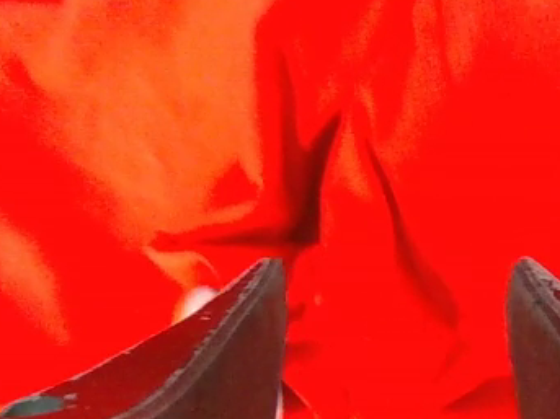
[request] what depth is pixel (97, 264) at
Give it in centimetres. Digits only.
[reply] 22.4
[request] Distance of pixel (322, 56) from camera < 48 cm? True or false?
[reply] True
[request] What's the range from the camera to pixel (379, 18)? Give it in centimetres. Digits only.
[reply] 20.2
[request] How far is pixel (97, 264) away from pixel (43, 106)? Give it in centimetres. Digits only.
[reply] 5.2
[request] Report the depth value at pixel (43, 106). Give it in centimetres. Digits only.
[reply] 23.2
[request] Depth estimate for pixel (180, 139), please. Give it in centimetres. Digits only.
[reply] 22.1
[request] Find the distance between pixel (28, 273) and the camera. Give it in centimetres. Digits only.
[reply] 22.3
